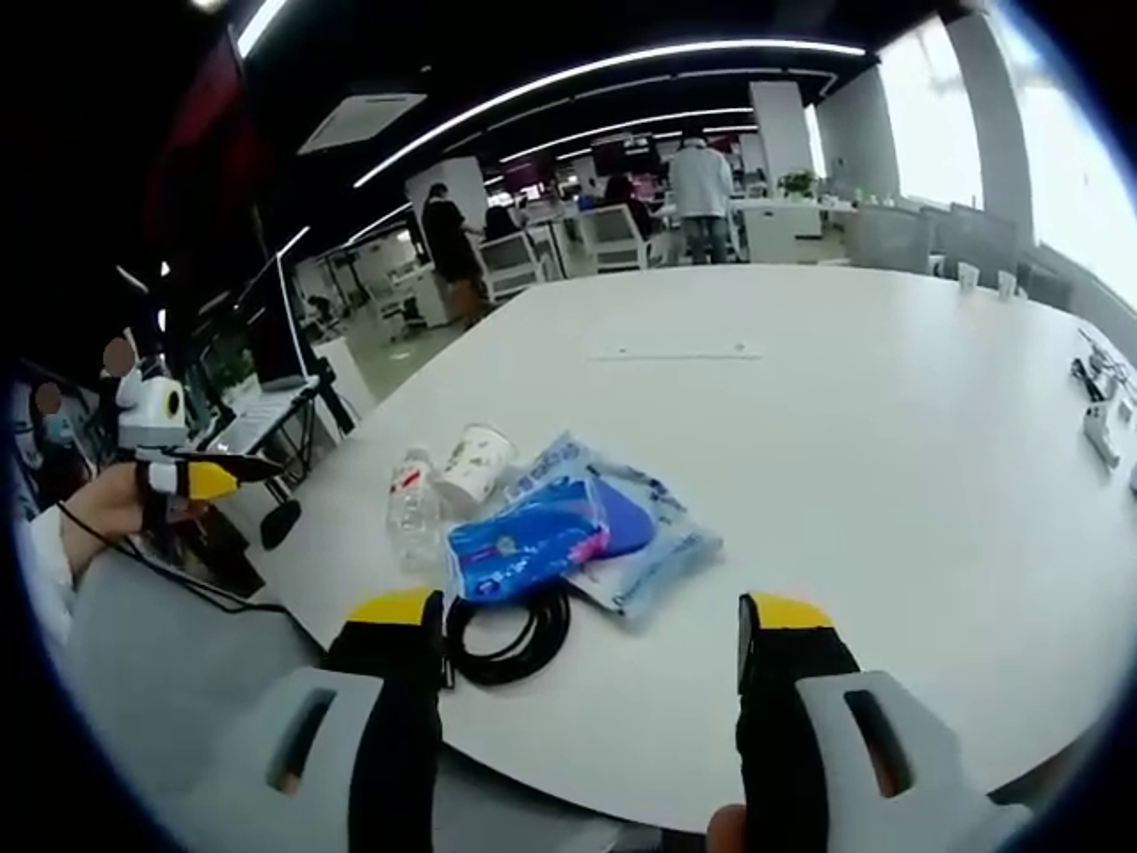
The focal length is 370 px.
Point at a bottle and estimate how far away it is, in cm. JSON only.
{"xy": [413, 498], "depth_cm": 36.7}
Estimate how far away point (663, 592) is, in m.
0.272
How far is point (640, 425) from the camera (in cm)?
45.5
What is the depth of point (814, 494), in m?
0.303
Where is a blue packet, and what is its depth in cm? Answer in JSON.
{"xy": [546, 534], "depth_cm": 31.0}
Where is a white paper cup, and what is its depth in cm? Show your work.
Location: (484, 454)
Endpoints: (449, 502), (498, 432)
Apparent span = √((498 - 449)² + (502 - 432)²) = 85 px
True span ≈ 9.5 cm
Depth = focal length · true span / apparent span = 370 · 9.5 / 85 = 41.4 cm
